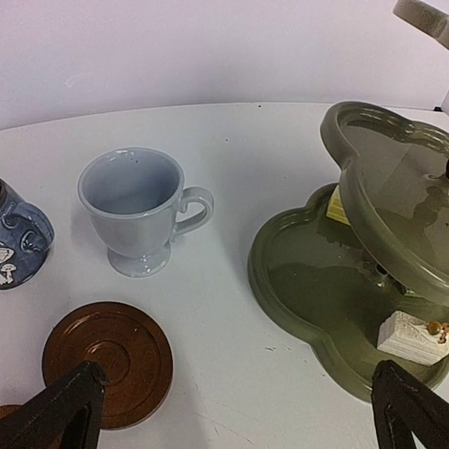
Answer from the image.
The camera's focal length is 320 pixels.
Query: Would it be wrong to say the pale blue cup located at [133, 192] is in the left half of the picture?
Result: no
Query: With x increasing to the right across the image, is the x-coordinate of the pale blue cup located at [133, 192] greater than that of the dark blue cup located at [7, 234]?
Result: yes
Query: Answer true or false: in the wrist camera view, the gripper is to the right of the dark blue cup located at [7, 234].
Result: true
